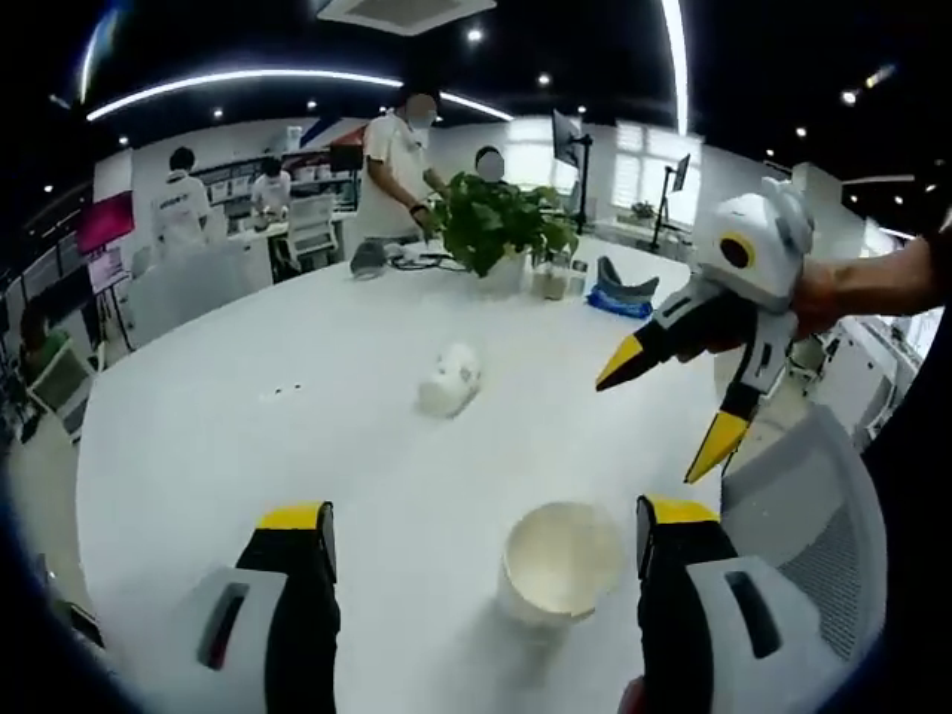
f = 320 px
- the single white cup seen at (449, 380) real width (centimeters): 6.1
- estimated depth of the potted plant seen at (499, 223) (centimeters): 65.8
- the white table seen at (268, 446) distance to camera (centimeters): 32.1
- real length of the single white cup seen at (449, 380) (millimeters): 103
